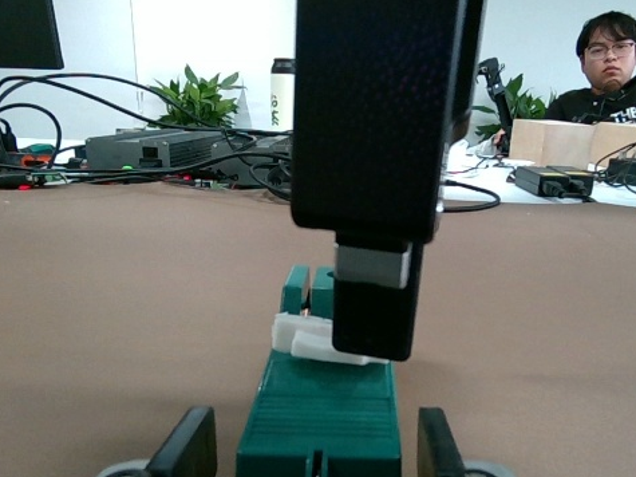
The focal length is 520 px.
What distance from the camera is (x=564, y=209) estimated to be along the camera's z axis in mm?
589

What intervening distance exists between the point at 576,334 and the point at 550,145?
2.732ft

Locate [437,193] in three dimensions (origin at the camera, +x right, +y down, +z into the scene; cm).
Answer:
(2.7, -1.0, 11.4)

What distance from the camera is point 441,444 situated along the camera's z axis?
128mm

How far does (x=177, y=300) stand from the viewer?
1.018 ft

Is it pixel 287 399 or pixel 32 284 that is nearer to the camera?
pixel 287 399

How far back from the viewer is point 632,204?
0.666 m

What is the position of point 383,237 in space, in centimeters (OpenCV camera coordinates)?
(1.6, 0.0, 12.2)

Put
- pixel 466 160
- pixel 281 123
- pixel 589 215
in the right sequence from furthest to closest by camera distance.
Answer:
pixel 281 123
pixel 466 160
pixel 589 215

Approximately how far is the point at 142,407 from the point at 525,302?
225 millimetres

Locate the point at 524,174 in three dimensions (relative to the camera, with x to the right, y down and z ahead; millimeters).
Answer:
(322, -99, 790)

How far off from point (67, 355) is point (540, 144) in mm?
978

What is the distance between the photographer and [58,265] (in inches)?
14.65

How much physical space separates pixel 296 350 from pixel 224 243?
282 mm

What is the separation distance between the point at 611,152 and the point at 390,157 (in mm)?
989

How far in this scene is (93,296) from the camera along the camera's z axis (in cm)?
31.7

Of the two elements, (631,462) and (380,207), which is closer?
(380,207)

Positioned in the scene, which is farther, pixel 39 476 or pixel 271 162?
pixel 271 162

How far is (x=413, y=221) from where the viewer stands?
0.116m

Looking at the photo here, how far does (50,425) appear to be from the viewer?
7.62 inches

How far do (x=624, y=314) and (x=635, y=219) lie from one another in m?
0.315

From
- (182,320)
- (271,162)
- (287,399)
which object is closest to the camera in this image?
(287,399)

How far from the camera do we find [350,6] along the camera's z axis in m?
0.108
